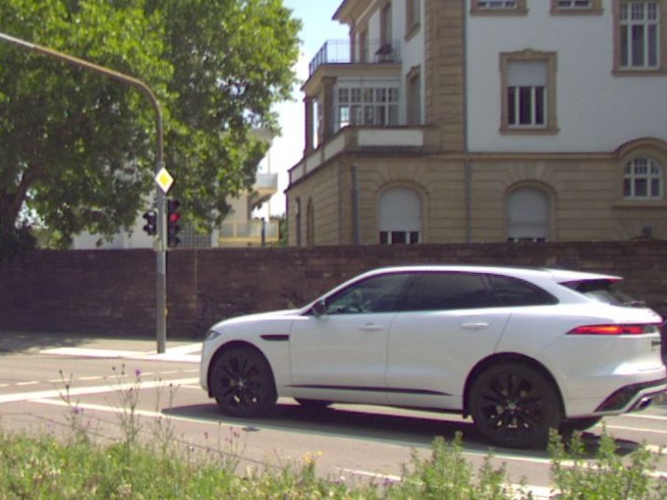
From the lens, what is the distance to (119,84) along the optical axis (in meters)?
22.5

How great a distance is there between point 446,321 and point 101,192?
20039mm

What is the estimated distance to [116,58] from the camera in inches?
826

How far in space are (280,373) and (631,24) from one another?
32856 mm

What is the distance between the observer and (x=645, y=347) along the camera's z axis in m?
9.52

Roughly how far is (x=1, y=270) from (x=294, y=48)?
10.9 metres

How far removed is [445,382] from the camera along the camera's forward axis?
9.73 meters

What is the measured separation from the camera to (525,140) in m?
38.9

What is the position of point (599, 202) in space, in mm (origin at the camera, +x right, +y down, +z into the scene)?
(9298, -1661, 39222)

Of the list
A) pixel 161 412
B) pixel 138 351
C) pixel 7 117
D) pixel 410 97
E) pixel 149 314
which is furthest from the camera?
pixel 410 97

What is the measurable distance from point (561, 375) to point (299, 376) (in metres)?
2.57

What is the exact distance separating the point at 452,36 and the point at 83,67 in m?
21.4

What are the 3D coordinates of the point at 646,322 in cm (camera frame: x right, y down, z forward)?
(264, 62, 955)

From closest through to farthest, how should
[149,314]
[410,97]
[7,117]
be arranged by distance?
[149,314]
[7,117]
[410,97]

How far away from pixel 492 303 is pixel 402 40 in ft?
112

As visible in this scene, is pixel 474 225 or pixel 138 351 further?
pixel 474 225

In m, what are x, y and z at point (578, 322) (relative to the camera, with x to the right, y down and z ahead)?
(2.04, 0.62, 9.34)

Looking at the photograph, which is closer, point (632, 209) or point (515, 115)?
point (632, 209)

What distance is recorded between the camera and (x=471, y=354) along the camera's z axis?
9.64 m

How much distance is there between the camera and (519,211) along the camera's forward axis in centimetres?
3912

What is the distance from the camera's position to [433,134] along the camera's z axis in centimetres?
3826

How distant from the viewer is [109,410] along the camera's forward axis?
1072cm

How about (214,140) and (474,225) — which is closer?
(214,140)
